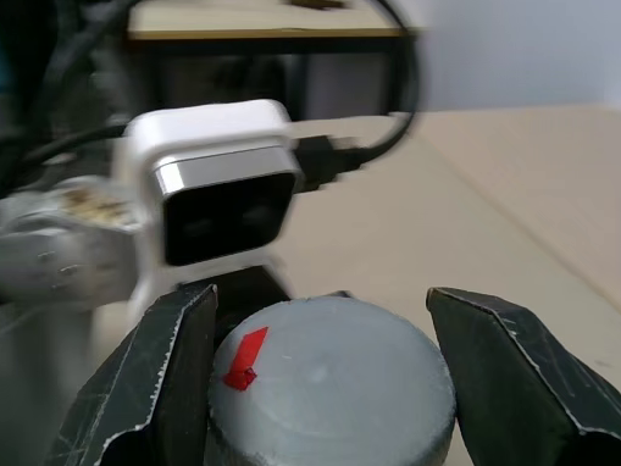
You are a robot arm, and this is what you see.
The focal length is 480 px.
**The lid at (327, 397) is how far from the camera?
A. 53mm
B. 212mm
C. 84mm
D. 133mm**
C

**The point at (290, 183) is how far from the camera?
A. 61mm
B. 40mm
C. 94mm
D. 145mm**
D

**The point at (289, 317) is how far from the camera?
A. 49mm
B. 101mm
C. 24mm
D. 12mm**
B

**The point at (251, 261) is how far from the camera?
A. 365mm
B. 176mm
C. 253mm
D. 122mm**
B

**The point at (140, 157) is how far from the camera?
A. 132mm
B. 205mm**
A

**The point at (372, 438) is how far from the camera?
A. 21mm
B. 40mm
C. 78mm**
C

